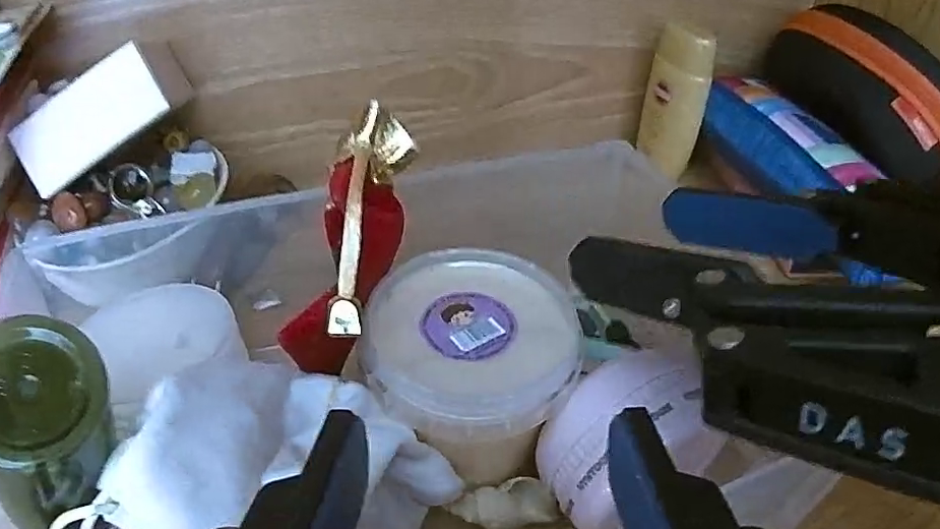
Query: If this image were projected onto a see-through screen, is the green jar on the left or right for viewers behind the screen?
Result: right
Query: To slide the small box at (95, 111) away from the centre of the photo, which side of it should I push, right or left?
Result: right
